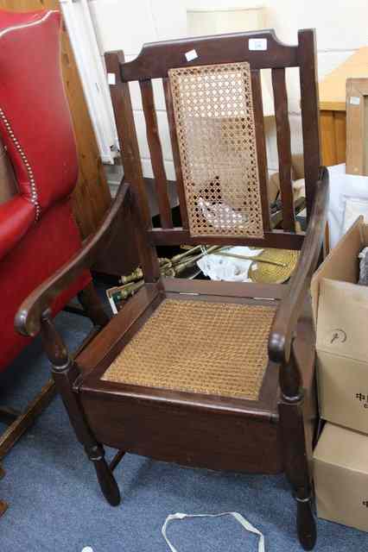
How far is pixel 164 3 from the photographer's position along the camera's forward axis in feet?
5.75

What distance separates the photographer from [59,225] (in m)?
1.59

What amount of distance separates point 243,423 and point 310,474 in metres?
0.22

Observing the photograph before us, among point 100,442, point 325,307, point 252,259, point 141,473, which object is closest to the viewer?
point 325,307

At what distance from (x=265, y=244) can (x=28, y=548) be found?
3.14ft

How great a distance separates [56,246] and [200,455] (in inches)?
31.8

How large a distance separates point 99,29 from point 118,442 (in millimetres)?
1526

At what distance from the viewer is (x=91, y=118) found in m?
2.07

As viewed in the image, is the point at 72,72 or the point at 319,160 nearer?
the point at 319,160

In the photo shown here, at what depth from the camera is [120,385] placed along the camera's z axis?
42.9 inches

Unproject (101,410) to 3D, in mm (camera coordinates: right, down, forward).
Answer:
(-176, 289, 1122)

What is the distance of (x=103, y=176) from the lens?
2.19 meters

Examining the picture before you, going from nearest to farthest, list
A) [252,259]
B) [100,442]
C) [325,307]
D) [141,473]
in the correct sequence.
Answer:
[325,307] → [100,442] → [141,473] → [252,259]

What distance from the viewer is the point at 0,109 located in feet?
4.12

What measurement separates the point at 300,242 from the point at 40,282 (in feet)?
2.51

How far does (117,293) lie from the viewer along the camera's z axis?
5.82ft

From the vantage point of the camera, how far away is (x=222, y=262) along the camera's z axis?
5.64ft

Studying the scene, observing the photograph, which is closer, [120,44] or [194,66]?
[194,66]

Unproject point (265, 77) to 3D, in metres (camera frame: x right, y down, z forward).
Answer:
(0.25, -0.61, 1.60)

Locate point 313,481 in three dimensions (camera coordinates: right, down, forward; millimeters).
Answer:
(290, 462, 1178)

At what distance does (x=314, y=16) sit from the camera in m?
1.51

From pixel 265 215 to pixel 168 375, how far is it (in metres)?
0.43

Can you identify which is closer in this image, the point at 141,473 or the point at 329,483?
the point at 329,483
